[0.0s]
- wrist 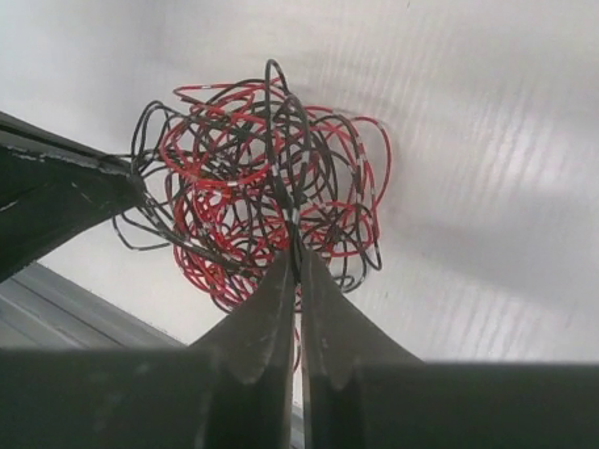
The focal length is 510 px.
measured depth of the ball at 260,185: 19.2 cm
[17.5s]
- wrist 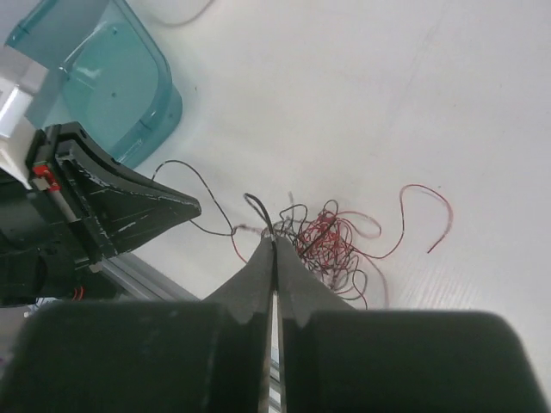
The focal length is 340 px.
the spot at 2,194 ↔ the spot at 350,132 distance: 36.5 cm
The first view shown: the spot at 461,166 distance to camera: 20.2 cm
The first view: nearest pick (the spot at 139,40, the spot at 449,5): the spot at 449,5
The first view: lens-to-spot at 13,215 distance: 17.4 cm
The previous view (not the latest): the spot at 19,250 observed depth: 18.0 cm
